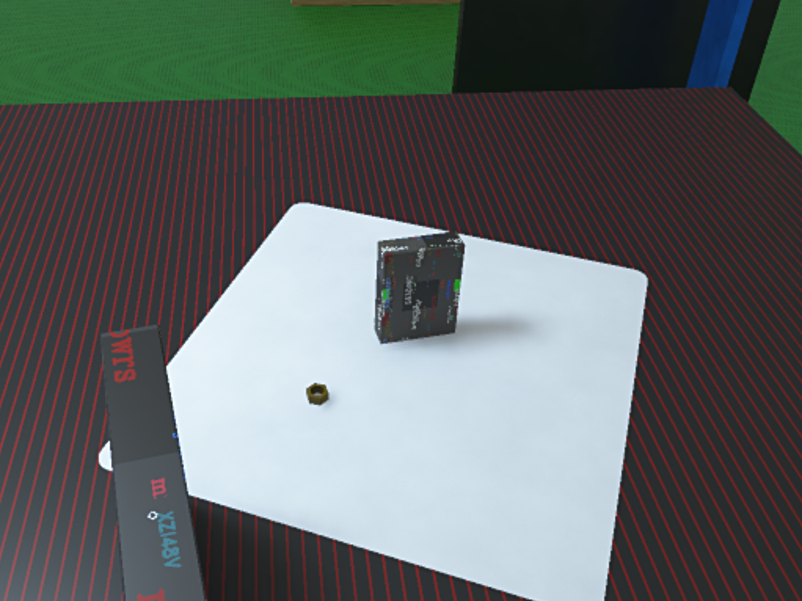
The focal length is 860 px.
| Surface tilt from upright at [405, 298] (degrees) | 0° |
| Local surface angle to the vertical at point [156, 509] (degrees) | 90° |
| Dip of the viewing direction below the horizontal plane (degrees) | 38° |
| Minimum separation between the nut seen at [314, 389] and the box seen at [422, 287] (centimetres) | 6.0cm |
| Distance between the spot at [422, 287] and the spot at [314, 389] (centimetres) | 10.0cm |
